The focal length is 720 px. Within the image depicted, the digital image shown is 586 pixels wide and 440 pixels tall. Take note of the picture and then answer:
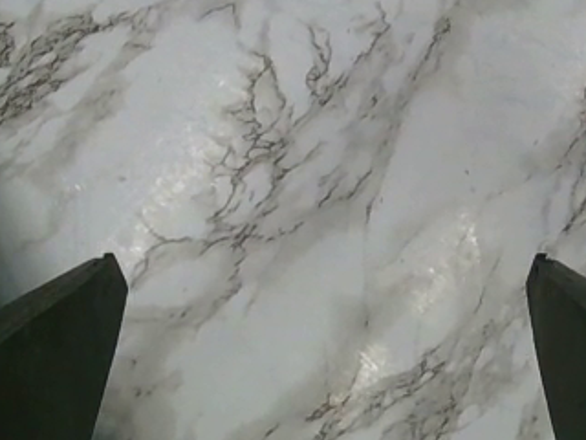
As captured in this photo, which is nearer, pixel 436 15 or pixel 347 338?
pixel 436 15

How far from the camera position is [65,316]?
4.94 inches

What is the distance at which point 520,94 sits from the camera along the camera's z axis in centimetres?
31.7

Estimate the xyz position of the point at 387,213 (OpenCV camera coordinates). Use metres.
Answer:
(0.044, -0.003, 0.329)

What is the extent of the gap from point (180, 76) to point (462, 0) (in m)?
0.13

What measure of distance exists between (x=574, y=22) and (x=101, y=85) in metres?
0.21

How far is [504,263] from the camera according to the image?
0.33 meters

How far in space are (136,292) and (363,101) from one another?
137 mm

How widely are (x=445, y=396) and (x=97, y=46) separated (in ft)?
0.75

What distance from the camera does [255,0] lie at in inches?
12.46

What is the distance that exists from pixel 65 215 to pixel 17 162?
0.104ft

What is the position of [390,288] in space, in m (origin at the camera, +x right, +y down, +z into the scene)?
(0.046, 0.032, 0.335)

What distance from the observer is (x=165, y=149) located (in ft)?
1.08

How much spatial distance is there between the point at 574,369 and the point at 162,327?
0.25m

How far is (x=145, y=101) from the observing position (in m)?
0.33

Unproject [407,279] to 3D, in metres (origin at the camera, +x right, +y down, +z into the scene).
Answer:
(0.054, 0.028, 0.334)

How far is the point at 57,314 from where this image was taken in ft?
0.40

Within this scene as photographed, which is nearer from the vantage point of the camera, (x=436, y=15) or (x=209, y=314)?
(x=436, y=15)

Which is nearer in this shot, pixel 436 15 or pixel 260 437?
pixel 436 15

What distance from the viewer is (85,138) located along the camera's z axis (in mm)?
330

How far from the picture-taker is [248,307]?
339 mm
